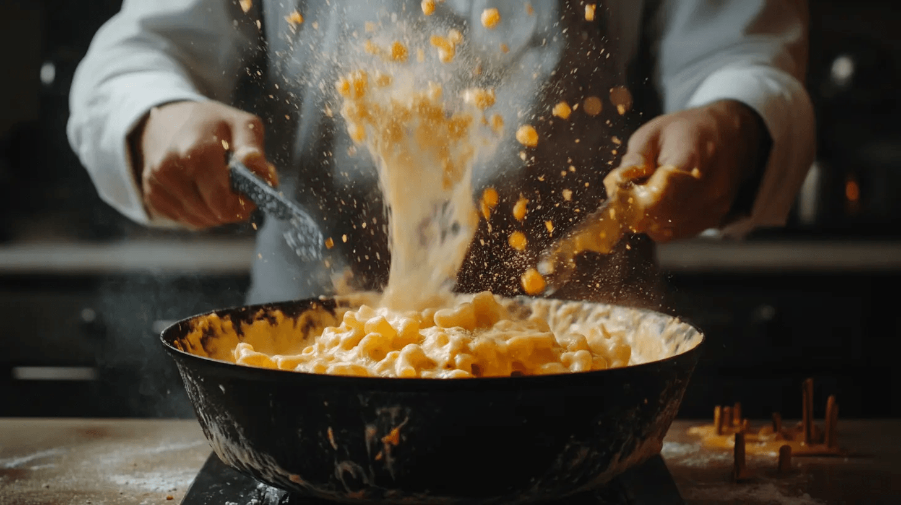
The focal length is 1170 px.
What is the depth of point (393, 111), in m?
1.104
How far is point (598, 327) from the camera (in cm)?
96.5
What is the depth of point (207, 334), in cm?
90.5
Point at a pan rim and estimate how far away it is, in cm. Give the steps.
Pixel: (407, 382)
Edges: (164, 345), (700, 350)
Apparent span = sqrt((700 - 164)^2 + (350 - 345)^2) = 536 px
Physical span: about 34.0 cm
Distance = focal length * physical span / apparent span = 1170 * 34.0 / 536 = 74.2 cm
